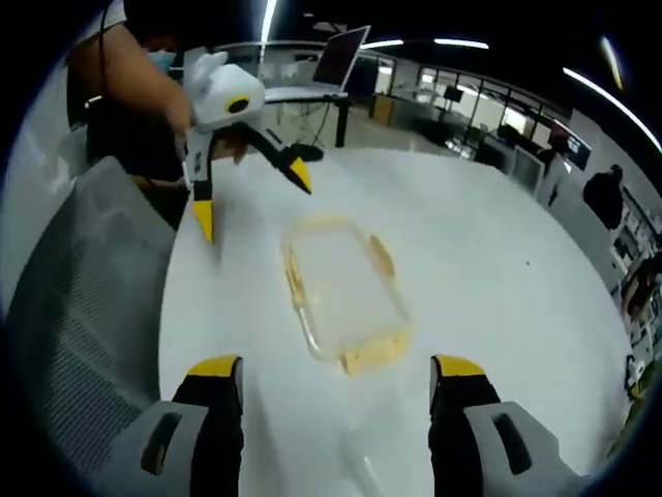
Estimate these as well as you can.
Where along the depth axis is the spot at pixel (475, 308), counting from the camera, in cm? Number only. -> 23.1
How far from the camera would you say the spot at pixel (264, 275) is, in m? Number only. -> 0.236
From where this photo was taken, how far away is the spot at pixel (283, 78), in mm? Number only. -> 3691
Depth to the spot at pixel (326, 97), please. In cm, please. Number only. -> 49.0
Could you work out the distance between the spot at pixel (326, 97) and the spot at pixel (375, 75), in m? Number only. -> 5.296
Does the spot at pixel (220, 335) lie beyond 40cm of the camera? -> no
